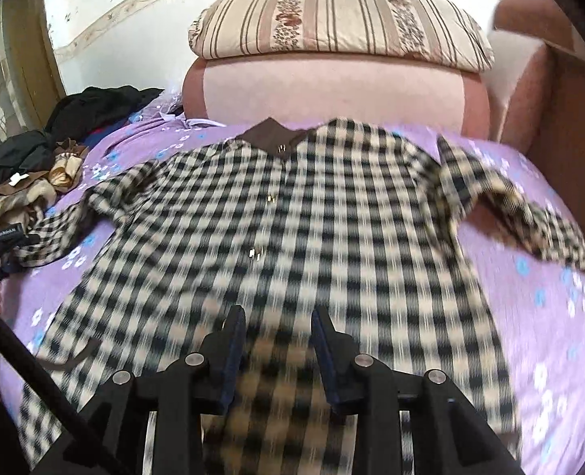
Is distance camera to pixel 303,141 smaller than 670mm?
yes
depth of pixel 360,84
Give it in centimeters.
44.9cm or so.
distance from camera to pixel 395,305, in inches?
It's roughly 7.3in from the lens.
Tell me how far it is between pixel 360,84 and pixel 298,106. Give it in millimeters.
About 148mm.
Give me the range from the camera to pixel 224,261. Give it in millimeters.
Around 231mm.
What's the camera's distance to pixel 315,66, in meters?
Roughly 0.446m.
